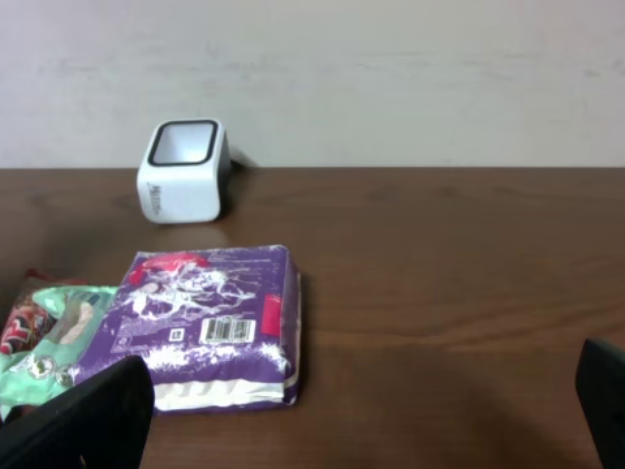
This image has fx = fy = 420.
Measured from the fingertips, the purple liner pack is 19.3 cm away.
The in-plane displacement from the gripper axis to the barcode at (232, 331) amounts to 7.4 cm to the left and 8.9 cm down.
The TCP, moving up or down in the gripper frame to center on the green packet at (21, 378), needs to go 11.0 cm down.
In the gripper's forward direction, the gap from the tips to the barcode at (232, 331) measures 13.4 cm.
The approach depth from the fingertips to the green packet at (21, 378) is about 11.6 cm.
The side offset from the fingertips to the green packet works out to 19.8 cm to the left.
